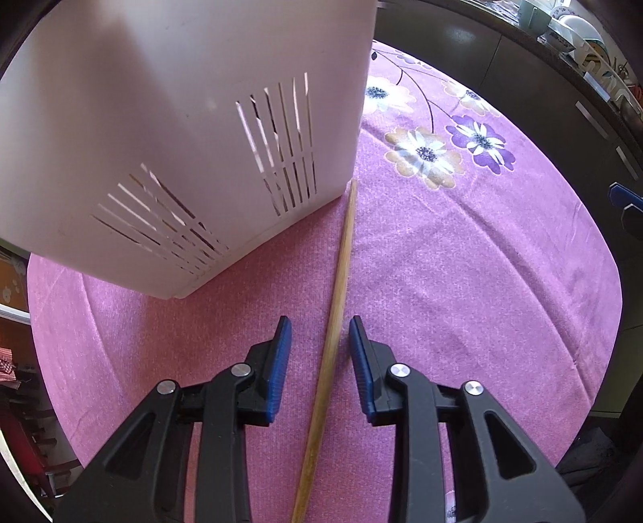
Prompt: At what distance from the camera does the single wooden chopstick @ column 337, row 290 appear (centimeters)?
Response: The photo places the single wooden chopstick @ column 337, row 290 at a depth of 13.3 cm.

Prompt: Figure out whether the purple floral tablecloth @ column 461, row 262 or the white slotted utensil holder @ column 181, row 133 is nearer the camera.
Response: In the depth comparison of the white slotted utensil holder @ column 181, row 133 and the purple floral tablecloth @ column 461, row 262, the closer one is the white slotted utensil holder.

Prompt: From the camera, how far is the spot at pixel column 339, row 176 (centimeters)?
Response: The camera is separated from the spot at pixel column 339, row 176 by 12.8 cm.

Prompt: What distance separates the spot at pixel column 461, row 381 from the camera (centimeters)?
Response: Seen from the camera, the spot at pixel column 461, row 381 lies at a depth of 11.6 cm.

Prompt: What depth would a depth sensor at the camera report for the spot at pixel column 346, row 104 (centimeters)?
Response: The distance between the lens and the spot at pixel column 346, row 104 is 7.9 cm.

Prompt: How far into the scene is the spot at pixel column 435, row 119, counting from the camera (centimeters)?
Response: The distance between the lens and the spot at pixel column 435, row 119 is 17.5 cm.

